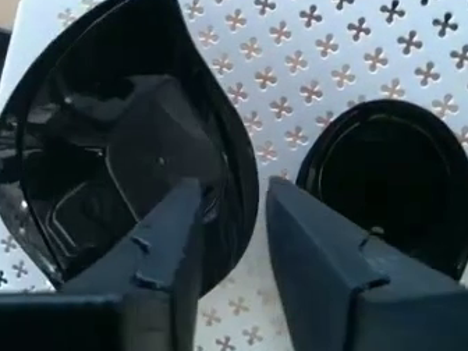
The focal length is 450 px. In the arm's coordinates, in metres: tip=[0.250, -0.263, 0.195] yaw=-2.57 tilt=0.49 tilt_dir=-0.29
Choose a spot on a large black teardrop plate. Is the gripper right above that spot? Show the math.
Large black teardrop plate: at (116, 133)
Where the gripper would land: (259, 182)
Error right in the picture ≈ -0.047 m
Error up in the picture ≈ 0.014 m
Picture right, in the arm's axes = (cos(yaw), sin(yaw)) = (cos(-2.57), sin(-2.57)) = (-0.841, -0.541)
Picture up, in the arm's axes = (-sin(yaw), cos(yaw)) = (0.541, -0.841)
Move = error right * picture right + error up * picture up = -0.047 * (-0.841, -0.541) + 0.014 * (0.541, -0.841) = (0.047, 0.014) m
New position = tip + move = (0.250, -0.263) + (0.047, 0.014) = (0.297, -0.249) m
Distance to move = sqrt(0.047^2 + 0.014^2) = 0.049 m
Lined up (within 0.02 m)? 0.049 >= 0.02, so no
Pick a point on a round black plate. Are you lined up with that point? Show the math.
Round black plate: at (389, 188)
Where the gripper would land: (259, 182)
Error right in the picture ≈ 0.037 m
Error up in the picture ≈ -0.002 m
Picture right, in the arm's axes = (cos(yaw), sin(yaw)) = (cos(-2.57), sin(-2.57)) = (-0.841, -0.541)
Picture up, in the arm's axes = (-sin(yaw), cos(yaw)) = (0.541, -0.841)
Move = error right * picture right + error up * picture up = 0.037 * (-0.841, -0.541) + (-0.002) * (0.541, -0.841) = (-0.032, -0.018) m
New position = tip + move = (0.250, -0.263) + (-0.032, -0.018) = (0.218, -0.281) m
Distance to move = sqrt((-0.032)^2 + (-0.018)^2) = 0.037 m
Lined up (within 0.02 m)? 0.037 >= 0.02, so no
